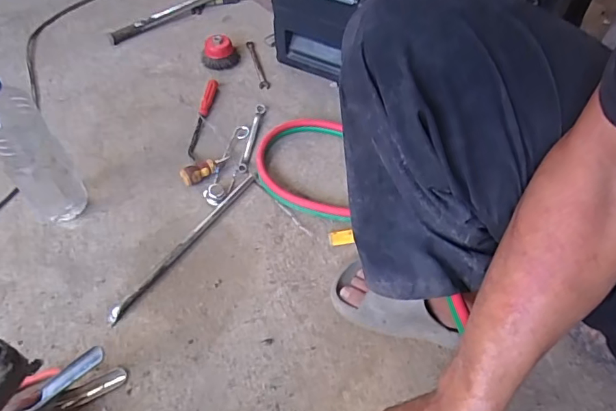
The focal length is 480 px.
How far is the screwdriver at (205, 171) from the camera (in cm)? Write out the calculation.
Opposite edges: (179, 174), (228, 158)
Real span across the view ≈ 8.9 cm
Span in the image = √((228 - 179)² + (174 - 158)²) = 52 px
Distance from the camera = focal length × real span / span in the image = 480 × 8.9 / 52 = 82.2 cm
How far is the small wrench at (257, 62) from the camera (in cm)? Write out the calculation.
Opposite edges: (249, 40), (266, 89)
Real span across the view ≈ 10.9 cm
Span in the image = √((266 - 249)² + (89 - 40)²) = 52 px
Distance from the camera = focal length × real span / span in the image = 480 × 10.9 / 52 = 100.6 cm
